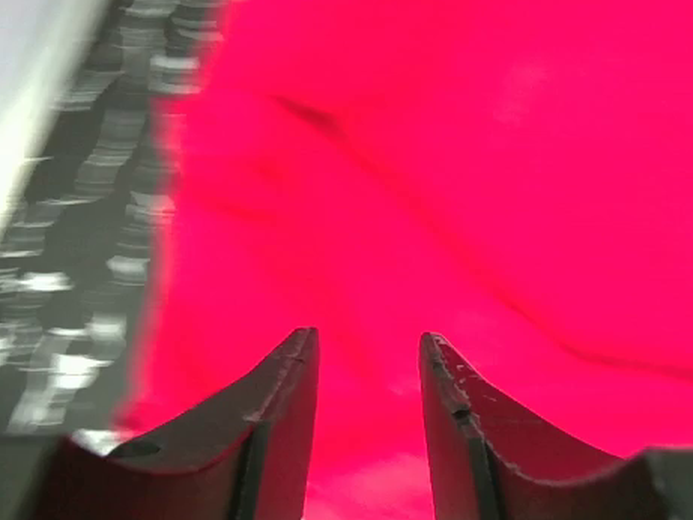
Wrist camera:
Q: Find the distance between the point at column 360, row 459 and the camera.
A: Somewhere near 27.5cm.
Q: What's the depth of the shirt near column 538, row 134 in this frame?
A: Its depth is about 26.9cm.
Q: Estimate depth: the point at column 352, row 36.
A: I'd say 28.0cm.
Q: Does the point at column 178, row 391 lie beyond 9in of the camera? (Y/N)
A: Y
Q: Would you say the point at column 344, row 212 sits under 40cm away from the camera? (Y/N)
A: Y
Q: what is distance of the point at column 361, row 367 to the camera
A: Close to 27.7cm.
